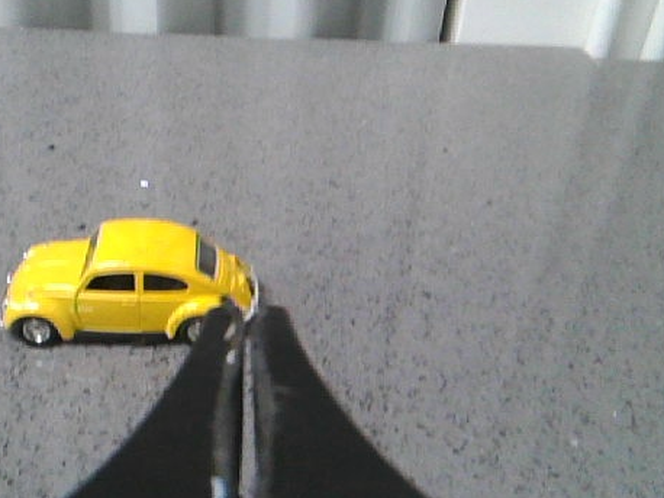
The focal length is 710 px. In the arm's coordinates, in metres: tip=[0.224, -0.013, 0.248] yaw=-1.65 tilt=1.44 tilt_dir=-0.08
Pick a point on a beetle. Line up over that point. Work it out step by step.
Beetle: pixel (125, 282)
Spot straight below the gripper: below the picture
Offset right in the picture ≈ -0.049 m
Offset up in the picture ≈ 0.148 m
Picture right, in the arm's axes = (cos(yaw), sin(yaw)) = (cos(-1.65), sin(-1.65)) = (-0.079, -0.997)
Picture up, in the arm's axes = (-sin(yaw), cos(yaw)) = (0.997, -0.079)
Move = offset right × picture right + offset up × picture up = -0.049 × (-0.079, -0.997) + 0.148 × (0.997, -0.079) = (0.151, 0.037) m
New position = tip + move = (0.224, -0.013) + (0.151, 0.037) = (0.375, 0.024) m
Distance to move = √(0.151² + 0.037²) = 0.155 m
Lined up before moving (within 0.02 m)? 0.155 ≥ 0.02, so no
